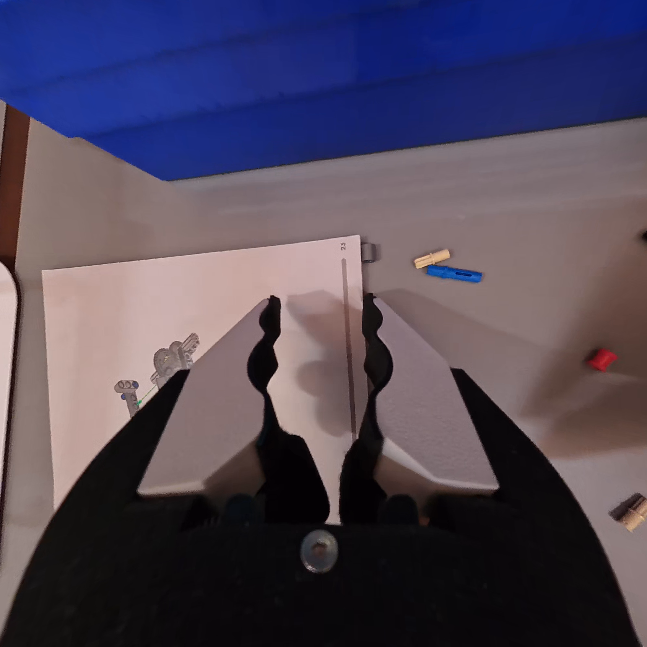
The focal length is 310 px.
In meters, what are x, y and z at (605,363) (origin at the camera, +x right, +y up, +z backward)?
(0.119, -0.017, -0.129)

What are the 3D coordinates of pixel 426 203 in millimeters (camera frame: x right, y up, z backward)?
(50, 58, -153)

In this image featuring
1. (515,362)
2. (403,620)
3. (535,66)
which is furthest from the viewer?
(515,362)

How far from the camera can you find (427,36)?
0.298 feet

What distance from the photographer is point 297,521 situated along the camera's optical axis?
0.503ft

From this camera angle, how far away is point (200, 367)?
94 mm

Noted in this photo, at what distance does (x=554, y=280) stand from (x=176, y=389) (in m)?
0.16

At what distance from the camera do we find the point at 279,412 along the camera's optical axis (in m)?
0.16

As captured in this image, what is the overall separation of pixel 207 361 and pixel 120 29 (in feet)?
0.30

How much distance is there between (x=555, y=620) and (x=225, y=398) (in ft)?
0.25

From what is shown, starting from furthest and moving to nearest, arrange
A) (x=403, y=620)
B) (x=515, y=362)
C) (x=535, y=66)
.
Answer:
(x=515, y=362) → (x=535, y=66) → (x=403, y=620)

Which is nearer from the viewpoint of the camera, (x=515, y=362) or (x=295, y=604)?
(x=295, y=604)

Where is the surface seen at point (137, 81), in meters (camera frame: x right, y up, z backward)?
(-0.060, 0.077, -0.103)

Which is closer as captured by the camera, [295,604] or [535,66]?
[295,604]

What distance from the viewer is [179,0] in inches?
3.03

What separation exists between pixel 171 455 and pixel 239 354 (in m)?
0.04

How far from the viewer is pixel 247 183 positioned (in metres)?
0.17

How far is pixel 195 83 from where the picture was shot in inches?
4.15

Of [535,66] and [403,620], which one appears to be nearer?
[403,620]

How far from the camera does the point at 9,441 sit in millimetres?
196

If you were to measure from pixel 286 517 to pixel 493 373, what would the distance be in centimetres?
12.6

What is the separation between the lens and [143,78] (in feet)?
0.34

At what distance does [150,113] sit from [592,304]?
198 mm
